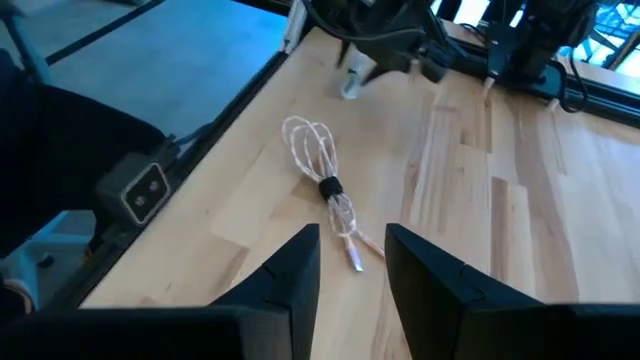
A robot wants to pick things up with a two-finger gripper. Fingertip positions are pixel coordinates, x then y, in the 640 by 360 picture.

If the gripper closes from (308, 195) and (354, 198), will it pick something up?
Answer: Yes

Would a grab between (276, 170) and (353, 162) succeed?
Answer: Yes

